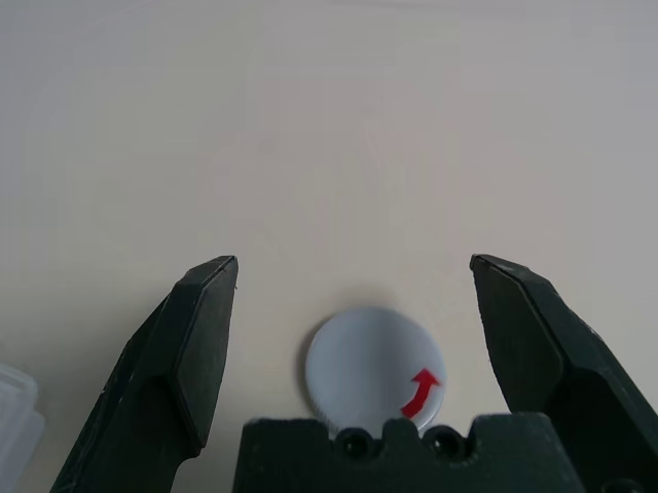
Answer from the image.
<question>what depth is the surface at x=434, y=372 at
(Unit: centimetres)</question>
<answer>14.9</answer>
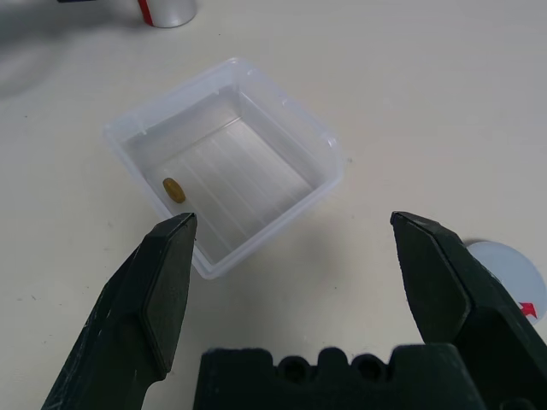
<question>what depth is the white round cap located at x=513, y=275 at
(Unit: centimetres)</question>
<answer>19.5</answer>
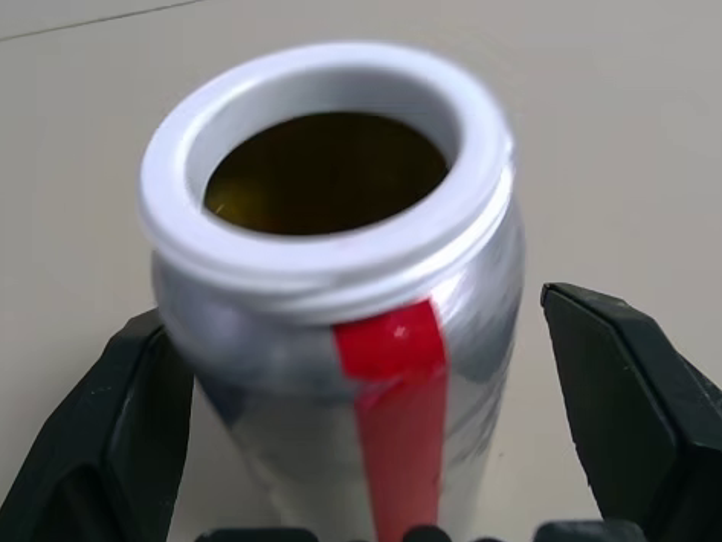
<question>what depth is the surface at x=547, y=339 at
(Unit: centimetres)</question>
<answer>19.5</answer>
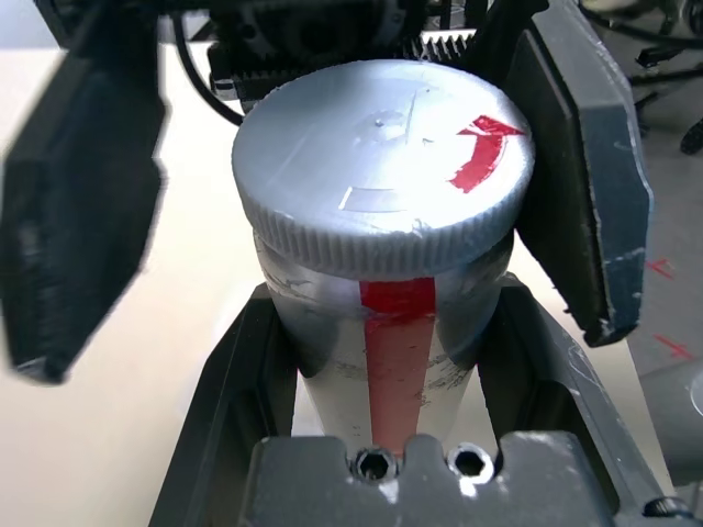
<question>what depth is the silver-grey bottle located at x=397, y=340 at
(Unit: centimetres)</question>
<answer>8.7</answer>
